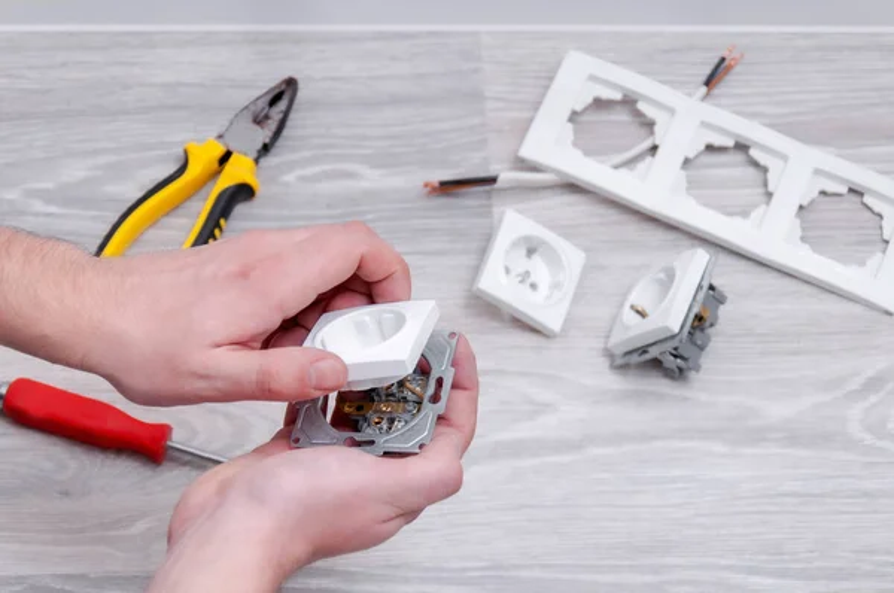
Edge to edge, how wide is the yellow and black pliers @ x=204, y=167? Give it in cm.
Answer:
Maybe 4.5 cm.
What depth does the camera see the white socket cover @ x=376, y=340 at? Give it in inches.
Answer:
Close to 25.9 in.
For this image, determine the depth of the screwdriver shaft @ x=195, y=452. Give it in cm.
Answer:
Somewhere near 74.8 cm.
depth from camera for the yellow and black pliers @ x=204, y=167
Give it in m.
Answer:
Its depth is about 0.801 m.
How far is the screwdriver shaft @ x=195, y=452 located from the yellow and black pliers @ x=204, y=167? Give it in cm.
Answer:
Around 16.5 cm, point to point.
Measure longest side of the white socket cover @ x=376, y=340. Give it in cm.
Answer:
Around 6.0 cm, longest side.
